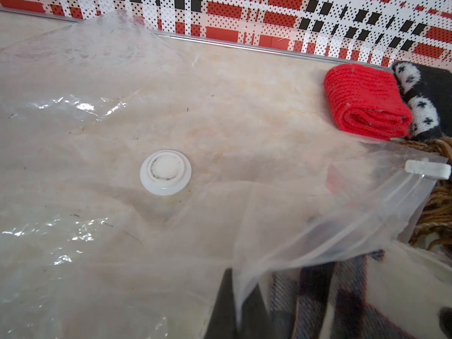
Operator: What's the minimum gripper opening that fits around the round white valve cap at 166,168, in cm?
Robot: 5.6
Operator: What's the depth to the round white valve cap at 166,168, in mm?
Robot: 252
